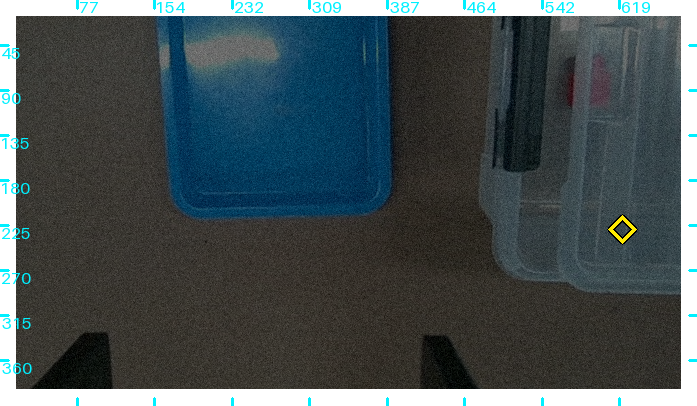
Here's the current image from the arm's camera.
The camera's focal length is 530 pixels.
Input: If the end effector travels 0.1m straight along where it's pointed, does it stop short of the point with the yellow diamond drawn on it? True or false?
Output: True
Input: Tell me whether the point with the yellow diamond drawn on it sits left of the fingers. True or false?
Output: False
